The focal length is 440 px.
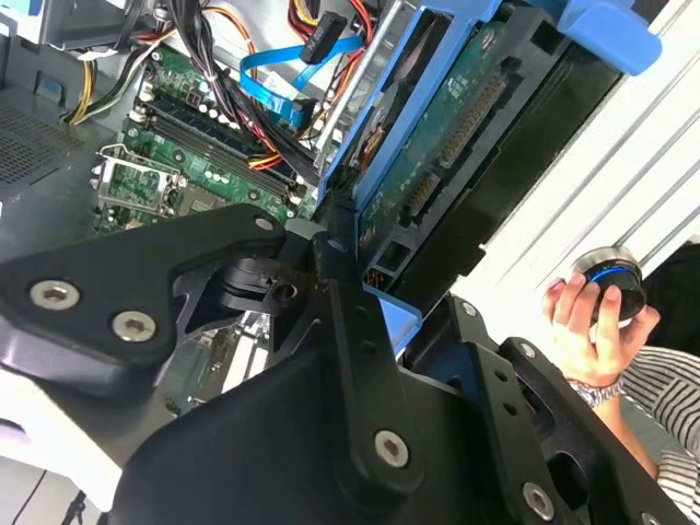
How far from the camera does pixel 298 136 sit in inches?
13.12

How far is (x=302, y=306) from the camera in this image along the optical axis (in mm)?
108

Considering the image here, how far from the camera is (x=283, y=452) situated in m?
0.062

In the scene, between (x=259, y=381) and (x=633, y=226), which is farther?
(x=633, y=226)

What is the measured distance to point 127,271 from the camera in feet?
0.242

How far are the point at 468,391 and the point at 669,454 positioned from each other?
793 millimetres

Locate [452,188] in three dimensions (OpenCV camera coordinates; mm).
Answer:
(26, -18, 110)

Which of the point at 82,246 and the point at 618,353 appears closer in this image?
the point at 82,246

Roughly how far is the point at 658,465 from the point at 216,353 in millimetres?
677

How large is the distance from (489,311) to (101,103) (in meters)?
0.439

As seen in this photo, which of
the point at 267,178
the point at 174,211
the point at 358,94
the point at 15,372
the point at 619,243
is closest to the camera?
the point at 15,372

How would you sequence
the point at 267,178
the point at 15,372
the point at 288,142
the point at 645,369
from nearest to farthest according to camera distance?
the point at 15,372
the point at 288,142
the point at 267,178
the point at 645,369

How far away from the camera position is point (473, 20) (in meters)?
0.109

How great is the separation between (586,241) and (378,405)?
456 millimetres

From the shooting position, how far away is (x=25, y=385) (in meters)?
0.060

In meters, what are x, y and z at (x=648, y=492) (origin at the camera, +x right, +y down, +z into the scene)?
(0.058, 0.045, 0.083)

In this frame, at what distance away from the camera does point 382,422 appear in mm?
66

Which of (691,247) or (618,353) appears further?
(691,247)

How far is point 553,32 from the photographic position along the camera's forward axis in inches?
3.60

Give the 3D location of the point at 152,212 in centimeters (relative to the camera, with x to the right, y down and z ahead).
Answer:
(-19.1, -4.7, 42.3)

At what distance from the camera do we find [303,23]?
8.23 inches

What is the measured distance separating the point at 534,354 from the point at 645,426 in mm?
795

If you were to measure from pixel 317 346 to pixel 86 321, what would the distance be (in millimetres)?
40
